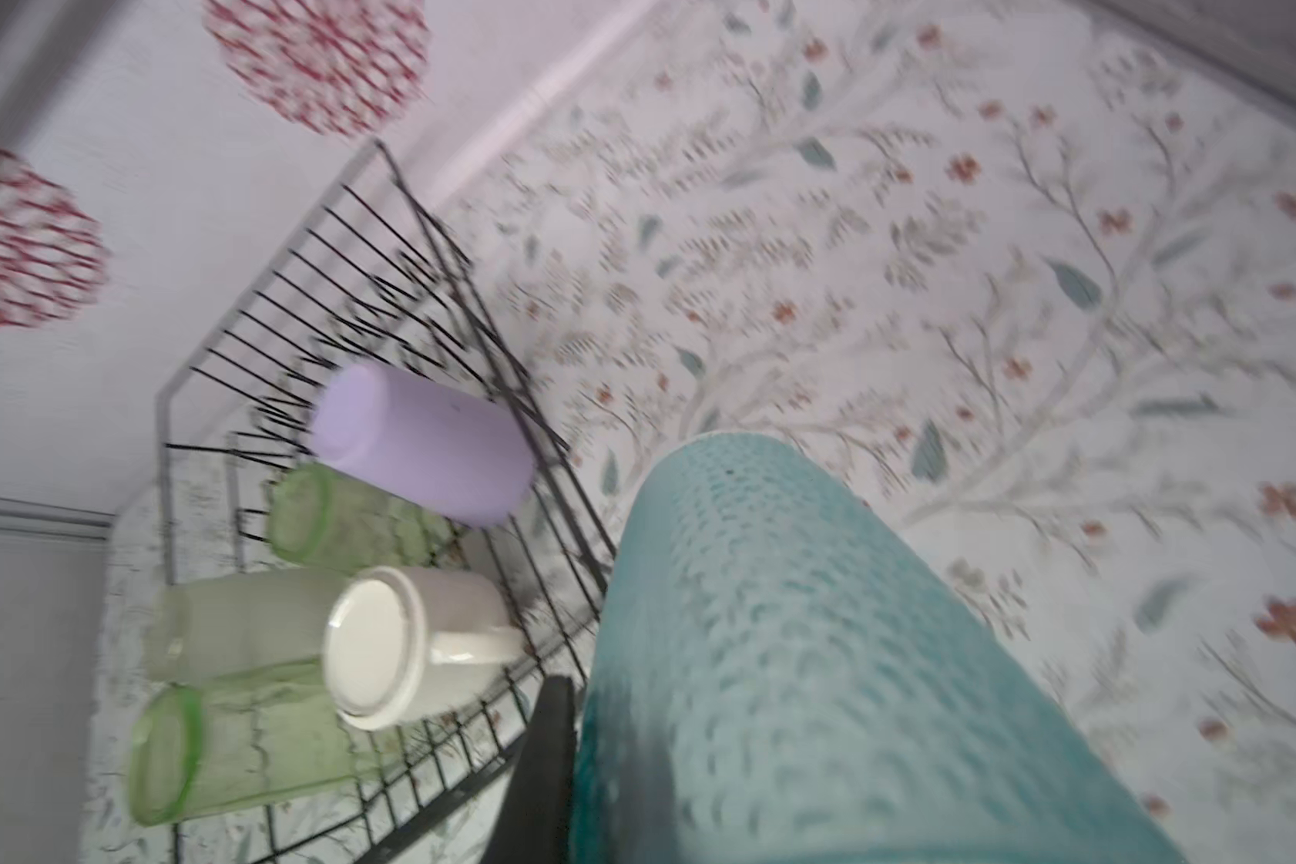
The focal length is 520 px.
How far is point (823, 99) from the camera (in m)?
0.377
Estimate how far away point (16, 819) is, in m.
0.580
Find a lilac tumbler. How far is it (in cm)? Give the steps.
Pixel: (423, 439)
Edges: (318, 403), (530, 482)
Size in the image = √((530 − 318)² + (482 − 403)²) = 226 px
Actual size ≈ 14.4 cm
Distance from the camera = focal length × actual size / size in the image = 520 × 14.4 / 226 = 33.1 cm
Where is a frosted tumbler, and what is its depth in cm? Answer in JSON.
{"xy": [238, 623], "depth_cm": 36.0}
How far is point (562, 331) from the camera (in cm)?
43.3
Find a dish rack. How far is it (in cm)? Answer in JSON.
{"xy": [367, 288], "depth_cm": 59.2}
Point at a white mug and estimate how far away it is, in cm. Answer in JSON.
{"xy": [423, 642], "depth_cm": 28.5}
